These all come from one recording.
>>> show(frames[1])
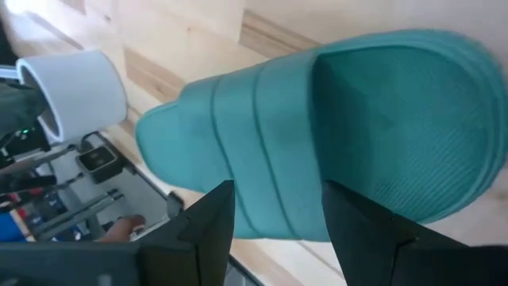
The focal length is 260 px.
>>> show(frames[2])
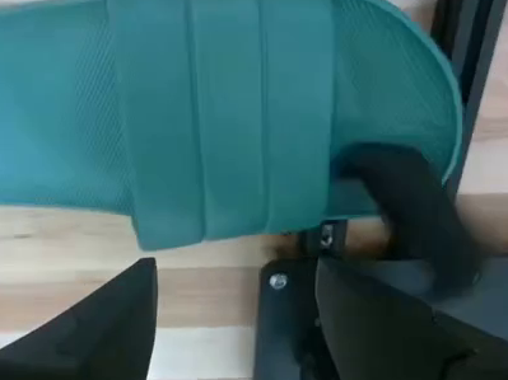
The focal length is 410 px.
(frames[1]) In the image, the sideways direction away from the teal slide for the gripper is left.
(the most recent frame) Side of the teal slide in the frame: left.
